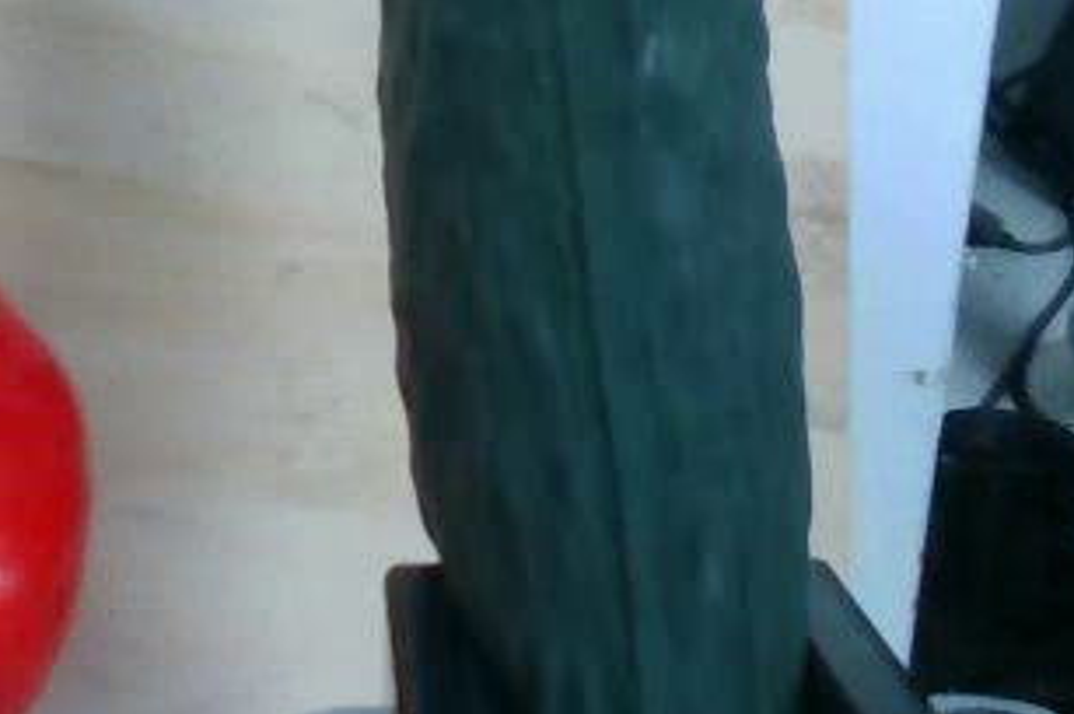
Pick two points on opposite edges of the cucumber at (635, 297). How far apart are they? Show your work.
Actual size ≈ 3.4 cm
Edges: (398, 325), (798, 279)
Size in the image = √((798 - 398)² + (325 - 279)²) = 403 px
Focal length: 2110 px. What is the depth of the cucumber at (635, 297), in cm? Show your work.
Depth = focal length × actual size / size in the image = 2110 × 3.4 / 403 = 17.8 cm
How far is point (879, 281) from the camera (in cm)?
35.7
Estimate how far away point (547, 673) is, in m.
0.17
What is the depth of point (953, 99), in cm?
37.4
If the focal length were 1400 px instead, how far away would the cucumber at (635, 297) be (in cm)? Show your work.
Depth = focal length × actual size / size in the image = 1400 × 3.4 / 403 = 11.8 cm
